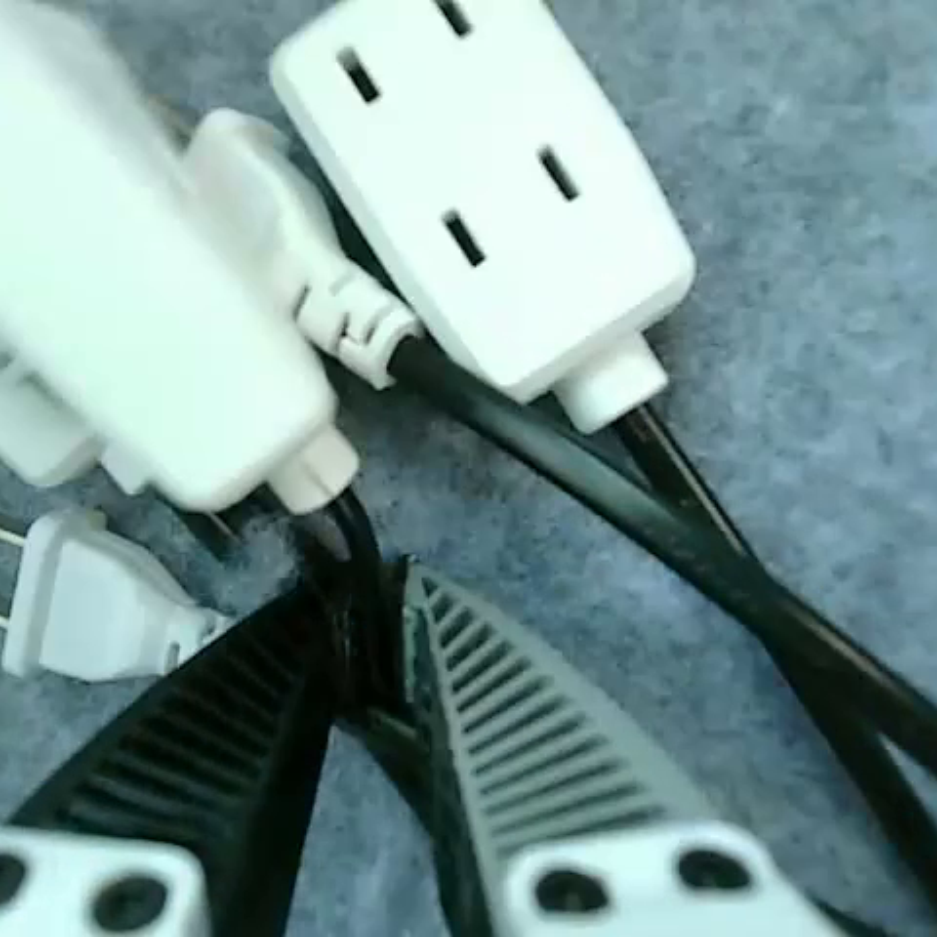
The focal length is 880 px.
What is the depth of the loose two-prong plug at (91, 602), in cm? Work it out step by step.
Actual span ≈ 2.6 cm
Edge pixels: (85, 680), (99, 514)
Span in the image = √((99 - 85)² + (680 - 514)²) = 167 px
Depth = focal length × actual span / span in the image = 880 × 2.6 / 167 = 13.7 cm
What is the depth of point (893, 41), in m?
0.11
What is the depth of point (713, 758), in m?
0.12
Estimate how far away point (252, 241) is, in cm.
11.0
